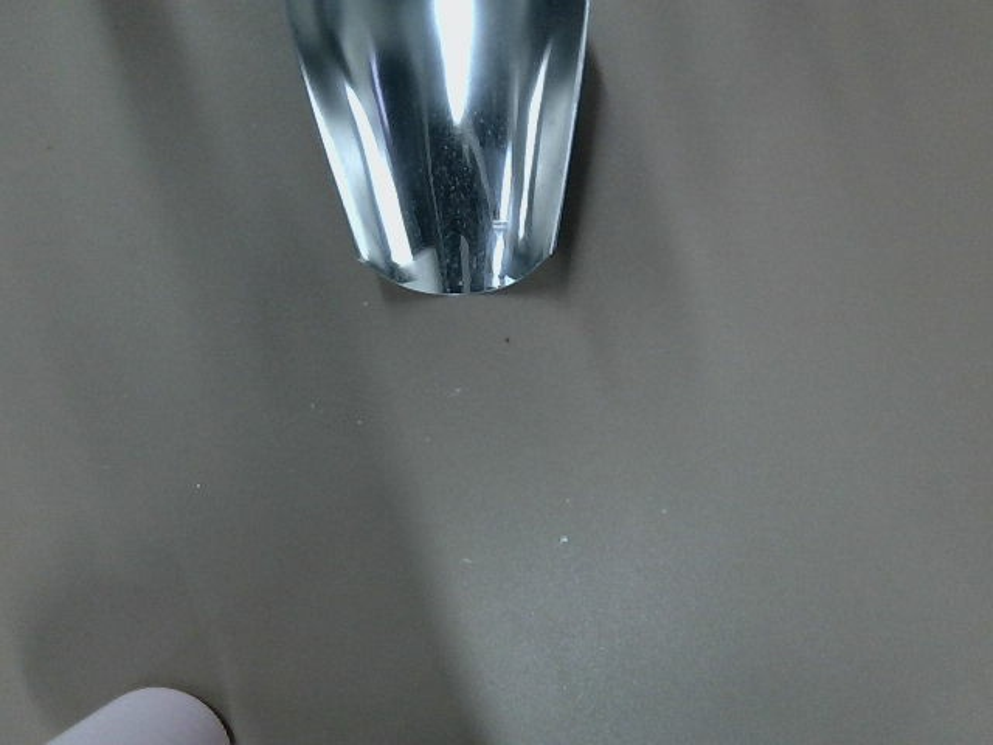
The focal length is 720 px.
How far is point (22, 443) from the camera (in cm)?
27.8
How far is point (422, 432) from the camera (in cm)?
27.6
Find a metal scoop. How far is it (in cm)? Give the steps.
Position in the image: (442, 140)
Edge pixels: (323, 147), (571, 147)
Size in pixels = 571 - 323 = 248 px
True size: about 8.4 cm
Distance from the camera = focal length * true size / size in pixels = 720 * 8.4 / 248 = 24.4 cm
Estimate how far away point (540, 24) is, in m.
0.233
